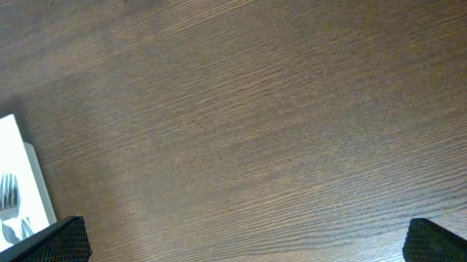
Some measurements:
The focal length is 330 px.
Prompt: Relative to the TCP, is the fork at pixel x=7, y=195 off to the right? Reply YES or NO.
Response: NO

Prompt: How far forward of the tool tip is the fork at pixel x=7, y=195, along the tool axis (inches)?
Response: about 8.5 in

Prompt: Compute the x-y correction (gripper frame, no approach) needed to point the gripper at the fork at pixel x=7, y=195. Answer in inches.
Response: left: 10.2 in / down: 6.4 in

